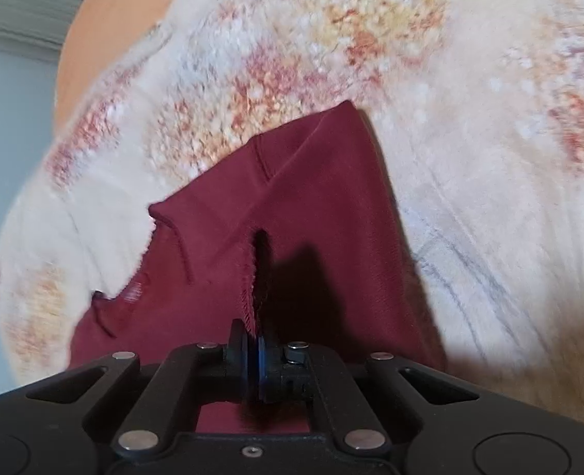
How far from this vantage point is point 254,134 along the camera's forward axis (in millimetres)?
232

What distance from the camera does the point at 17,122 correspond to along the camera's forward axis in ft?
5.194

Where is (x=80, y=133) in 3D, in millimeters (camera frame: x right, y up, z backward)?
(-239, 119, -378)

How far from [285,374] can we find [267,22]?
0.754ft

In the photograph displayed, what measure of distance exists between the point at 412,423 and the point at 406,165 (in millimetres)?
135

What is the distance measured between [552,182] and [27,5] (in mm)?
2415

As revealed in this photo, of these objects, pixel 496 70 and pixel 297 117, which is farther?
pixel 297 117

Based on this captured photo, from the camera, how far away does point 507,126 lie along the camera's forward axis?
0.481ft

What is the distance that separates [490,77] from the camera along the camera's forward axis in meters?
0.151

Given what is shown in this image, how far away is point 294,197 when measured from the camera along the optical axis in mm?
193

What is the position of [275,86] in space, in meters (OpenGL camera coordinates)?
(-0.009, 0.094, -0.227)

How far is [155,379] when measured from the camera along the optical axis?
7.5 centimetres

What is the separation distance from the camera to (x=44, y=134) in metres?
1.697

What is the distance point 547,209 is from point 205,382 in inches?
5.64

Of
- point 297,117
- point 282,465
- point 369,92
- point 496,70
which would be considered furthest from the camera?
point 297,117

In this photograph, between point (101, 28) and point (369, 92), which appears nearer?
point (369, 92)

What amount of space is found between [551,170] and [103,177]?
1.226ft

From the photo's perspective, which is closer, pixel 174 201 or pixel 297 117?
pixel 297 117

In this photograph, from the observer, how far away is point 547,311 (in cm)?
13.3

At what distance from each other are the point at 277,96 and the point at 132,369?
0.188 meters

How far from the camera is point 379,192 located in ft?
0.570

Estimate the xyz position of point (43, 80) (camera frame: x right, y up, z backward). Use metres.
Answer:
(-1.455, 0.940, -1.793)

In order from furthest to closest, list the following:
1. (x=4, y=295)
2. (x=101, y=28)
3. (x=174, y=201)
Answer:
(x=101, y=28)
(x=4, y=295)
(x=174, y=201)
